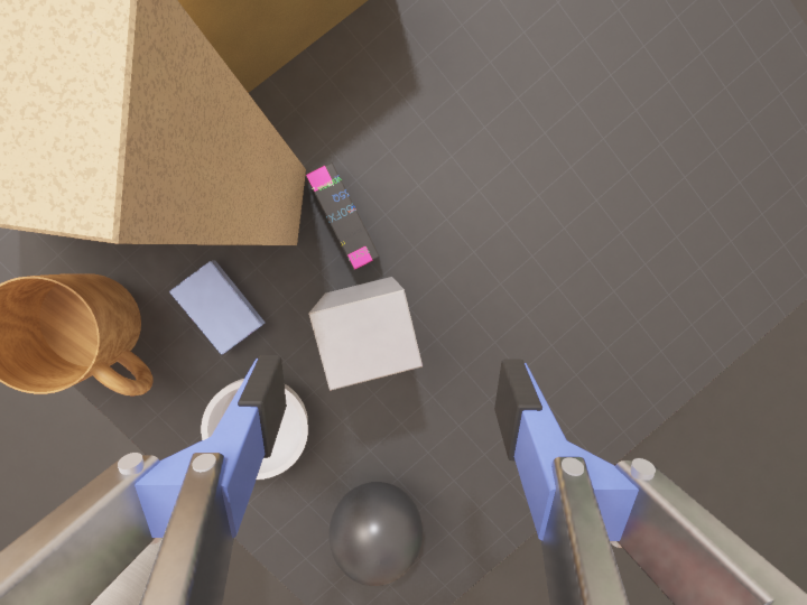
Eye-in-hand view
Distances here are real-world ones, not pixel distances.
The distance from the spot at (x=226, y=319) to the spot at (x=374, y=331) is 13.8 cm.
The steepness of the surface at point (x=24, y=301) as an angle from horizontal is 88°.
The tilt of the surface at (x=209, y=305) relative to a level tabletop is 0°.
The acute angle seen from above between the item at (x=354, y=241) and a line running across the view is 63°.
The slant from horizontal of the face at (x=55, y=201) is 0°.
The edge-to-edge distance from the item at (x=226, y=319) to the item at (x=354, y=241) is 7.6 cm.
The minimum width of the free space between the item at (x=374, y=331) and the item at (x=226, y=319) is 4.8 cm.
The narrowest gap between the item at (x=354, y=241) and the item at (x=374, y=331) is 1.3 cm.
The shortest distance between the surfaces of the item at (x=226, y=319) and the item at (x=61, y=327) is 2.8 cm.
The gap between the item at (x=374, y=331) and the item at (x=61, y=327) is 12.4 cm.
